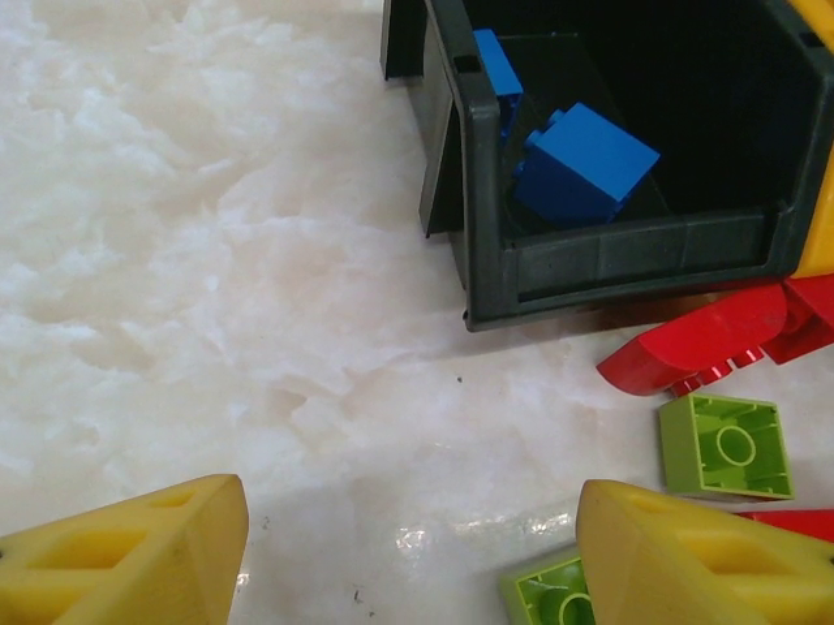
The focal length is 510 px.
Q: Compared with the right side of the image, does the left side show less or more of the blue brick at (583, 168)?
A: Less.
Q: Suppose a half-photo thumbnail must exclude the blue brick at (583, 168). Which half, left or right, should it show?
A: Left.
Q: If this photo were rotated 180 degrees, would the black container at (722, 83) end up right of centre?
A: No.
